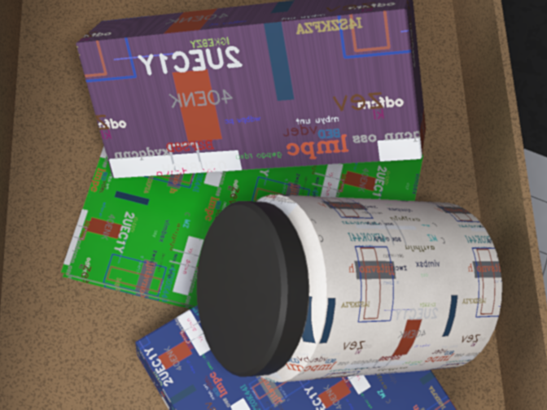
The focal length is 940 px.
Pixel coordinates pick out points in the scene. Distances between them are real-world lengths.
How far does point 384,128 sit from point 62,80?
0.223m

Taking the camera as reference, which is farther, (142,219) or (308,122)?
(142,219)

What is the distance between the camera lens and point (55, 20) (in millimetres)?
612

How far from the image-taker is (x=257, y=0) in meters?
0.633

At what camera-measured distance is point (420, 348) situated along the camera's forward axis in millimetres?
452

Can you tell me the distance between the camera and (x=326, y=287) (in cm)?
41.1

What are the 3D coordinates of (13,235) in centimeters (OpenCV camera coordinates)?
(-15.4, 1.8, 55.5)

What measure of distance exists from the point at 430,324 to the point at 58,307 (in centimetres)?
22.1

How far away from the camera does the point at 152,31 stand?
0.499m

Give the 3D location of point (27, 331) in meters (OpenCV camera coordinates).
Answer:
(-0.141, 0.072, 0.535)

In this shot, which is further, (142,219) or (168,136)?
(142,219)

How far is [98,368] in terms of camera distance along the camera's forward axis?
0.531 meters

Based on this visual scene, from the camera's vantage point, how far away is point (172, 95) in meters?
0.507

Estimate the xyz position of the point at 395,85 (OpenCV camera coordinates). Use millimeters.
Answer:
(62, -61, 479)

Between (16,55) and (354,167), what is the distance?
0.739ft

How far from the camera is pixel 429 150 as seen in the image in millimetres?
602

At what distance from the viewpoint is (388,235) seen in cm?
44.1

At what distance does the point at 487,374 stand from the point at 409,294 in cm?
14.2

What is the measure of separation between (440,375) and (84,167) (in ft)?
0.815

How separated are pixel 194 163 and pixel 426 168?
15.9 centimetres
